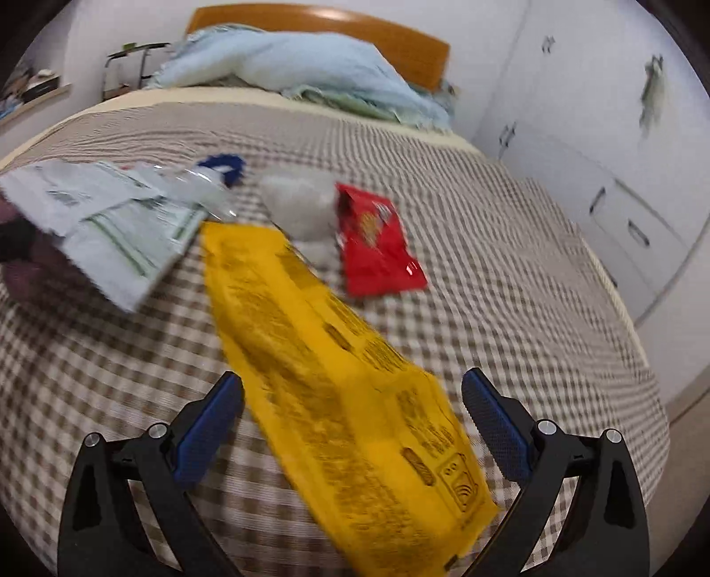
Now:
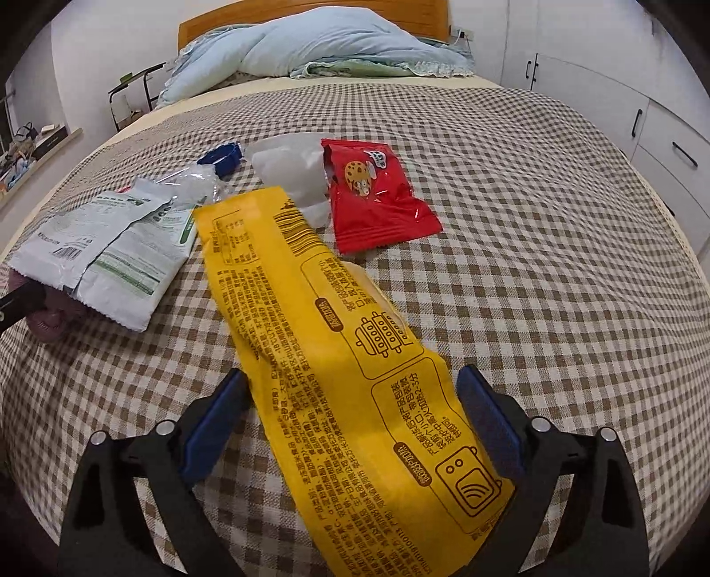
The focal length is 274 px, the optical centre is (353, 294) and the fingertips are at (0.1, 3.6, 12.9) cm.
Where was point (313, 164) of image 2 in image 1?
[327, 204]
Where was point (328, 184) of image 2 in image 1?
[338, 227]
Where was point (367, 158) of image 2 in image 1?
[377, 212]
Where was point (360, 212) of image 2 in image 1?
[369, 261]
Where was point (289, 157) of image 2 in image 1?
[307, 192]
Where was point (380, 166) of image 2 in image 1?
[386, 221]
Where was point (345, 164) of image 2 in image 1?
[361, 214]
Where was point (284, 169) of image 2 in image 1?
[299, 202]
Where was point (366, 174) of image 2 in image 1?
[375, 226]
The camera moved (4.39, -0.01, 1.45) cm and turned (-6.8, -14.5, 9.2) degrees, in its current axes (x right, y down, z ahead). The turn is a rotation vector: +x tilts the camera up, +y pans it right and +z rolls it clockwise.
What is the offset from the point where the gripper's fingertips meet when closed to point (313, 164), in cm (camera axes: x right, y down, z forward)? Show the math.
In image 1: (327, 204)
Lens distortion: small
With the camera's turn undone = (327, 204) rotated by (6.8, 14.5, -9.2) degrees = (379, 166)
Shift in x = 379 - 313 = 66 px
Pixels from centre = 379 - 353 = 26 px
Depth = (focal length * move right - pixels from centre * move ahead) / shift = (274 * 4.39 - 26 * 1.45) / 66 = (1202.86 - 37.7) / 66 = 1165.16 / 66 = 17.7 cm
Right of the camera ≈ -2.8 cm
Down from the camera ≈ -9.2 cm
From the fingertips = (right, down, depth) - fingertips = (-2.8, -9.2, 17.7) - (0.1, 3.6, 12.9) = (-2.9, -12.8, 4.8) cm
Between the fingers? no
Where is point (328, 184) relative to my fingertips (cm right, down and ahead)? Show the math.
In image 1: (338, 227)
Lens distortion: small
With the camera's turn undone = (338, 227) rotated by (6.8, 14.5, -9.2) degrees = (395, 188)
Shift in x = 395 - 328 = 67 px
Pixels from centre = 395 - 353 = 42 px
Depth = (focal length * move right - pixels from centre * move ahead) / shift = (274 * 4.39 - 42 * 1.45) / 67 = (1202.86 - 60.9) / 67 = 1141.96 / 67 = 17.0 cm
Right of the camera ≈ -1.6 cm
Down from the camera ≈ -7.2 cm
From the fingertips = (right, down, depth) - fingertips = (-1.6, -7.2, 17.0) - (0.1, 3.6, 12.9) = (-1.7, -10.8, 4.1) cm
Between the fingers? no
